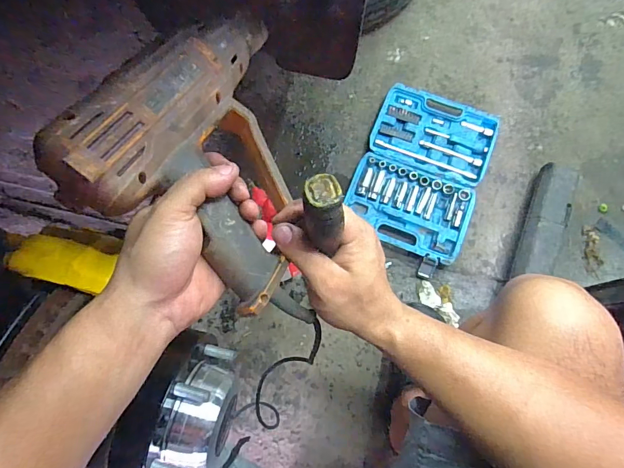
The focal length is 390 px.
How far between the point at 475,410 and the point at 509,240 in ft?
2.127

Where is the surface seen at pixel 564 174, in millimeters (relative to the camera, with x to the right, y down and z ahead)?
(549, -130, 855)

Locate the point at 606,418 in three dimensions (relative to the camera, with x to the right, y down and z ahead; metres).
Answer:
(0.217, 0.136, 0.291)

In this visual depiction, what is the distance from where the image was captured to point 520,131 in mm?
957

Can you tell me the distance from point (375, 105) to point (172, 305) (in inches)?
32.96

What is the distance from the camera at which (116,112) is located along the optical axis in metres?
0.251

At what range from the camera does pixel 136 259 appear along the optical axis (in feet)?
0.847

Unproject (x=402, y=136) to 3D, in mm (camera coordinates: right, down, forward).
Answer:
(215, -233, 935)

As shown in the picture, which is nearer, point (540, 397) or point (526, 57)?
point (540, 397)

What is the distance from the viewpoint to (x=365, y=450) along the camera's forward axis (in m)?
0.782

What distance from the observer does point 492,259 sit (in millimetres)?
874

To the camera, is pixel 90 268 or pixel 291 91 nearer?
pixel 90 268

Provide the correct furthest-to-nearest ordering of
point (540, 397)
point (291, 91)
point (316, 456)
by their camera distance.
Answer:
point (291, 91) > point (316, 456) > point (540, 397)

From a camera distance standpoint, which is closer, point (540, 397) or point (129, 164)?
point (129, 164)

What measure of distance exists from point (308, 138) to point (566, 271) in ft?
2.134

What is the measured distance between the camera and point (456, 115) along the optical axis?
944 millimetres

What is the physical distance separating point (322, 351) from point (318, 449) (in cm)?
18.9

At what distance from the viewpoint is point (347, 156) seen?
945 mm

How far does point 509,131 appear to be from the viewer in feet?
3.138

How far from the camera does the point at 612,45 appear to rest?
1.014 meters

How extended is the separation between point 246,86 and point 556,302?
2.751 ft

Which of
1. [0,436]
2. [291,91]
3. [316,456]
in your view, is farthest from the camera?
[291,91]

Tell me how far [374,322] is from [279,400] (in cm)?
56.8
